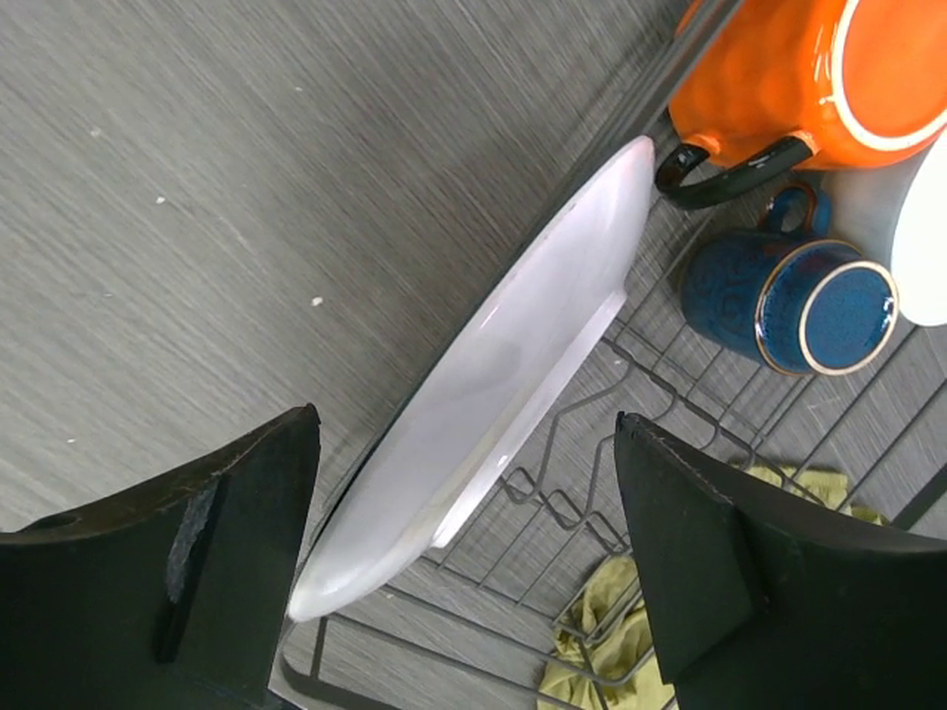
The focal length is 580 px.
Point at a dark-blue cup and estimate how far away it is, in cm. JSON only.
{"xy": [793, 299], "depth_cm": 23.9}
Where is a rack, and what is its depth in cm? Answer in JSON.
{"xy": [500, 590], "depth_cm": 36.8}
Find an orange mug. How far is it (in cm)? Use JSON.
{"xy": [814, 85], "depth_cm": 19.9}
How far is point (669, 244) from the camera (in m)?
0.322
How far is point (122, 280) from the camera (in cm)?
26.0
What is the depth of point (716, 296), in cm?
28.0
